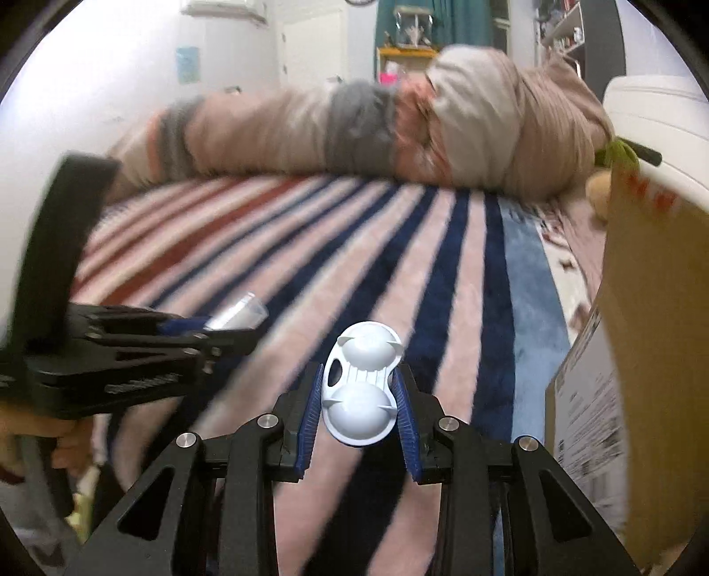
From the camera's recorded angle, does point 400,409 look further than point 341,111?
No

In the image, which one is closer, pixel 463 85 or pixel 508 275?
pixel 508 275

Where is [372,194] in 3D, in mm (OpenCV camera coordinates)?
(35, -205, 491)

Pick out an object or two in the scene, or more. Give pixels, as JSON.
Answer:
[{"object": "open cardboard box", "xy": [643, 332]}]

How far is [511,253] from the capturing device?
324 mm

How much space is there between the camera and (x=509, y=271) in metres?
0.291

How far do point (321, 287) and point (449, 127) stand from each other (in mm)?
405

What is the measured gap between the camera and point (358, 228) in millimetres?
370

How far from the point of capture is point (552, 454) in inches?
4.69

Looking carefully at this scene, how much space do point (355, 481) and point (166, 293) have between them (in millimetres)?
278

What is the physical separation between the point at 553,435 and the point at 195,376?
0.690 ft

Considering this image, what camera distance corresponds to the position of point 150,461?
0.127 meters

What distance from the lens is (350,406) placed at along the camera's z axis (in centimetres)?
11.0

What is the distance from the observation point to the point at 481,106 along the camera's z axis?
0.356m

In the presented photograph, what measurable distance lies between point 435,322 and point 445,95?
44.6 cm

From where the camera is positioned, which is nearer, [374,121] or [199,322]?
[199,322]

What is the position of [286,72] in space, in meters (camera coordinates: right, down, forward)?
(-0.836, -2.841, 2.395)

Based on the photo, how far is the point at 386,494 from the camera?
0.127 m
